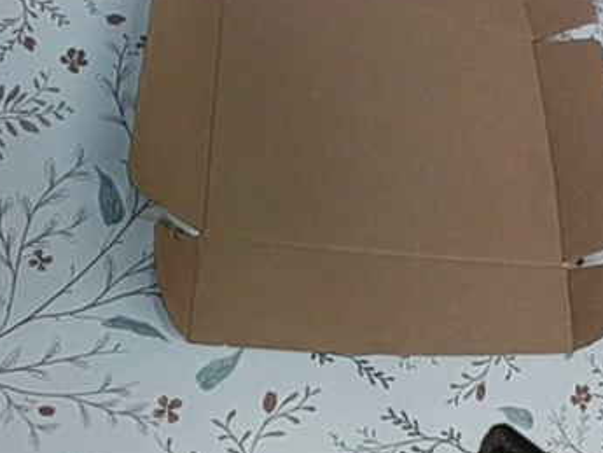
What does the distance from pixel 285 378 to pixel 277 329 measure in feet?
0.090

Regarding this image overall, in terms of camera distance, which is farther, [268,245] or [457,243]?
[457,243]

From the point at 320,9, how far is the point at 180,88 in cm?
12.6

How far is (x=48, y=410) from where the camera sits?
0.276 metres

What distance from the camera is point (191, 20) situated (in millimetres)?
345

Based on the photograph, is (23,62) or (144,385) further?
(23,62)

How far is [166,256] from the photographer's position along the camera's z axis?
1.017ft

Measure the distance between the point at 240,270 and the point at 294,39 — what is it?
0.521 feet

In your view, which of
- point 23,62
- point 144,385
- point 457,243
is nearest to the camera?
point 144,385

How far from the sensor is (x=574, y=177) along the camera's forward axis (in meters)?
0.398

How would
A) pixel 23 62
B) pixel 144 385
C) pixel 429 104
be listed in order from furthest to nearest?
1. pixel 429 104
2. pixel 23 62
3. pixel 144 385

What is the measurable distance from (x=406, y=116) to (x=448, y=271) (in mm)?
105

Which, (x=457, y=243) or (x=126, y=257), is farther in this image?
(x=457, y=243)

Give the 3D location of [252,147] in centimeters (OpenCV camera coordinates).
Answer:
(-2.9, -4.6, 34.8)

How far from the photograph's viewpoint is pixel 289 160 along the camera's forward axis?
1.159ft

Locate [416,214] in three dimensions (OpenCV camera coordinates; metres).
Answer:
(0.072, -0.007, 0.369)

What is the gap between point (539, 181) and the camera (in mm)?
407

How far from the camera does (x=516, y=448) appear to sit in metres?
0.091

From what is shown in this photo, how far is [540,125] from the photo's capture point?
1.386 feet

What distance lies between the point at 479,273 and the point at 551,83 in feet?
0.546

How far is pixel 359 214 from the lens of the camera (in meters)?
0.357

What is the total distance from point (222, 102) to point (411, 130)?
126 millimetres

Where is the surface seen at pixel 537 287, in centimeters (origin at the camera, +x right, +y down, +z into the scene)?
(15.9, 4.3, 38.2)
